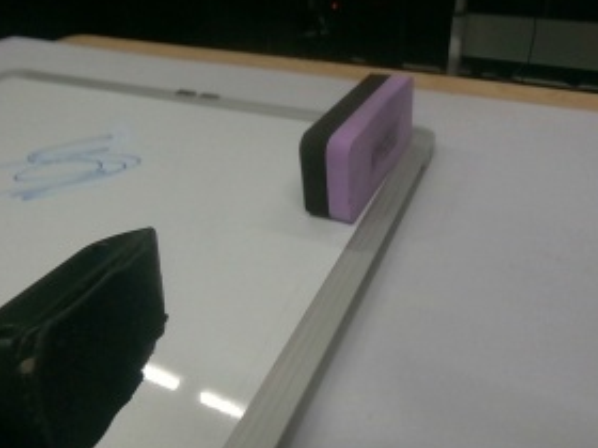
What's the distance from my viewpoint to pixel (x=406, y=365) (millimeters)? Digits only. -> 191
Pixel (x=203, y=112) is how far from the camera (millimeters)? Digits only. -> 391
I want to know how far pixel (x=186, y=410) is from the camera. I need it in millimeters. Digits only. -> 177
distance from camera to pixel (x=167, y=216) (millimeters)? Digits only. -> 276
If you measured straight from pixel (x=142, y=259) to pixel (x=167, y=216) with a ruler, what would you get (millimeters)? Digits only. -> 201
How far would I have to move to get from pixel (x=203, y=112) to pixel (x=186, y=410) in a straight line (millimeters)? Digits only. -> 270
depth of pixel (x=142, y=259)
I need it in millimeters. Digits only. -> 81
